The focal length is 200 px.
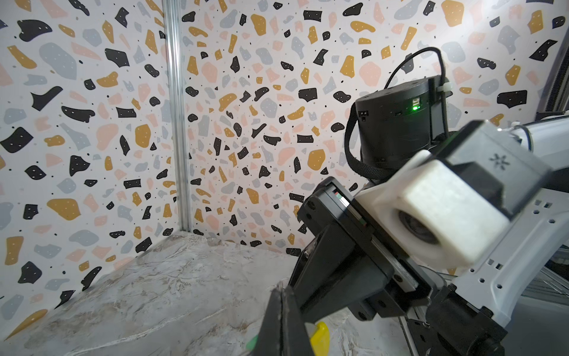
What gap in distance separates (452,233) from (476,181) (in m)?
0.019

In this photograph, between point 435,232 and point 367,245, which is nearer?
point 435,232

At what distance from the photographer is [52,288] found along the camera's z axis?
42.9 centimetres

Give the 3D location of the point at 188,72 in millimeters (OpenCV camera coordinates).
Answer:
(-311, -366, 676)

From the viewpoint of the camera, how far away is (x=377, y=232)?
139 mm

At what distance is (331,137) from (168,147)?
558mm

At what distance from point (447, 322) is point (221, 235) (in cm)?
69.1

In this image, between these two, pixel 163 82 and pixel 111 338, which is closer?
pixel 111 338

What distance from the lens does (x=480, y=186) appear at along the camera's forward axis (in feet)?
0.216

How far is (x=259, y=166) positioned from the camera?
0.691m

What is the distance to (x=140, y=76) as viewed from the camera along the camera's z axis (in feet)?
1.878

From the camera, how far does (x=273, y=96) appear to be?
24.75 inches

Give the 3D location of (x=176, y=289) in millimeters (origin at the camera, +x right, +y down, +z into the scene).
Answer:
(-255, 234, 488)

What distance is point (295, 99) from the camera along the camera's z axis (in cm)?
61.5

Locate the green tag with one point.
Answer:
(252, 342)

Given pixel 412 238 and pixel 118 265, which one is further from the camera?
pixel 118 265

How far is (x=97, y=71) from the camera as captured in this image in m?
0.472

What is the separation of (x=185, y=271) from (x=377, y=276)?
0.559m
